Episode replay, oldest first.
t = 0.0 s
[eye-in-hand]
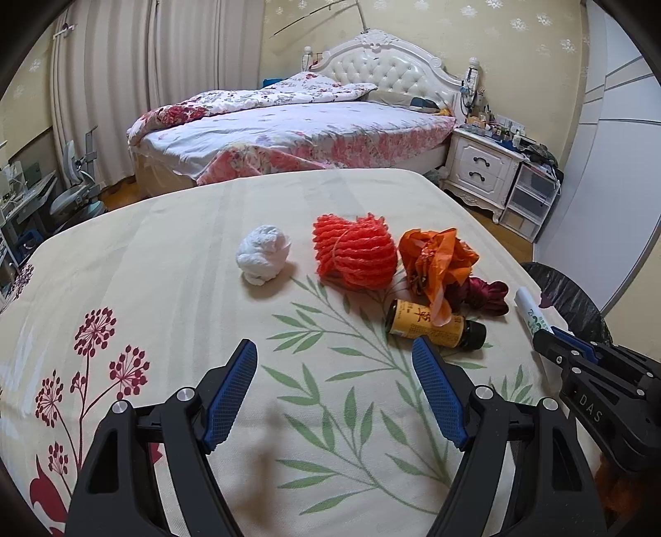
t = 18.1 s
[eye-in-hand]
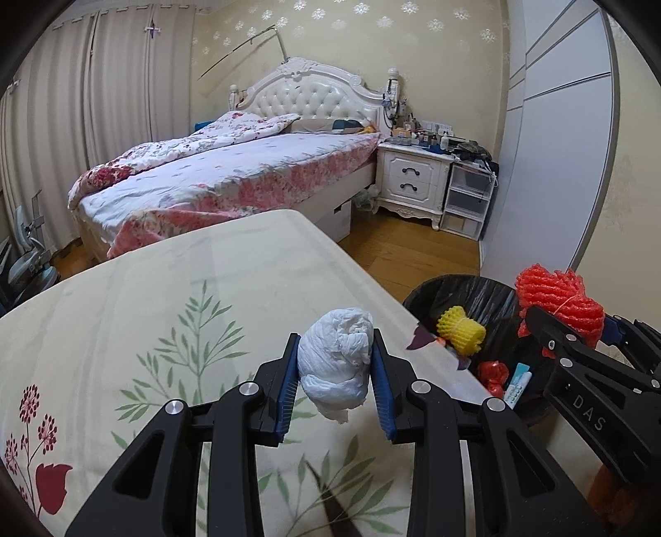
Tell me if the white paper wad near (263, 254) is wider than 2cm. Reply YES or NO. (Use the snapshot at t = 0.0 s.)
YES
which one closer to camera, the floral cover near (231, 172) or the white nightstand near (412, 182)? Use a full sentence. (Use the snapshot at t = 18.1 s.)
The floral cover near (231, 172) and the white nightstand near (412, 182) differ in depth, and the closer of them is the floral cover.
